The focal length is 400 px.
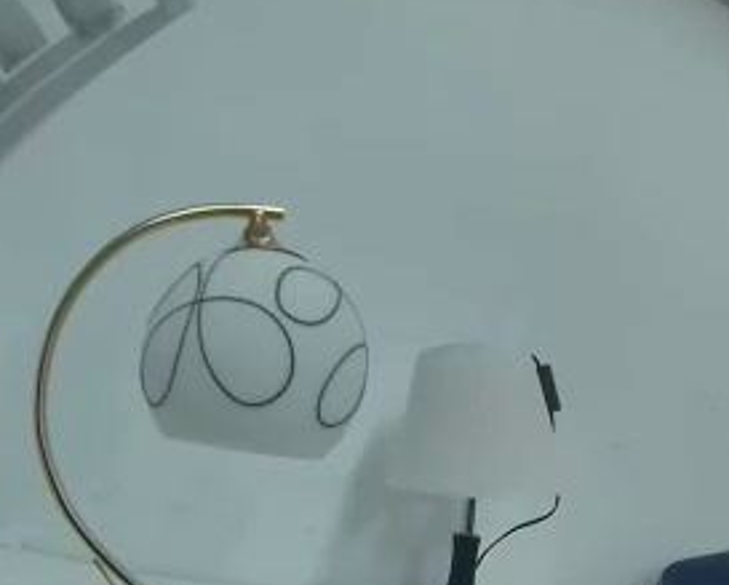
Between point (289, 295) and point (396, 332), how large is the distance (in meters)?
0.473

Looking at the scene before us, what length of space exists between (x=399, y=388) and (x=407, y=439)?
0.509 feet

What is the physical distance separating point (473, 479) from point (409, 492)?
8.38 inches

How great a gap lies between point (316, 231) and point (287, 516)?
17.85 inches

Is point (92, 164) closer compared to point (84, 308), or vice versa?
point (84, 308)

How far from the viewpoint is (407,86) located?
82.5 cm

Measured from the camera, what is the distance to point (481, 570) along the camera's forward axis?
0.560 meters

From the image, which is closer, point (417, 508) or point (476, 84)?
point (417, 508)

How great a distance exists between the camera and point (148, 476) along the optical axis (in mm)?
511

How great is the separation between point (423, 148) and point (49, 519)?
36.40 inches

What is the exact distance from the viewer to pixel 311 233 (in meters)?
0.684

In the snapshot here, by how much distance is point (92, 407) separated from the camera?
52.8 cm

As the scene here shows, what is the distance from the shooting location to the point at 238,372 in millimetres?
169

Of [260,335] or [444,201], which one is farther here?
[444,201]

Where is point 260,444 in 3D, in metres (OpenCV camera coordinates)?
(-0.044, 0.069, 0.174)

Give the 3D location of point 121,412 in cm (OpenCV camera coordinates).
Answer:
(-37.3, 18.0, 53.6)

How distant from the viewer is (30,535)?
42.6cm

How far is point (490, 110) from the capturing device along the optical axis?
2.733 ft

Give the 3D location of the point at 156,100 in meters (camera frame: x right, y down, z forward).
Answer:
(-0.380, -0.419, 0.757)

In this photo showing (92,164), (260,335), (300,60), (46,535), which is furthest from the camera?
(300,60)

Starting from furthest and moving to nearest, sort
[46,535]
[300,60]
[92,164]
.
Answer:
1. [300,60]
2. [92,164]
3. [46,535]

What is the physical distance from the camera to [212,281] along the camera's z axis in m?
0.186

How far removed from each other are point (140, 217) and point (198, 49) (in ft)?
1.412
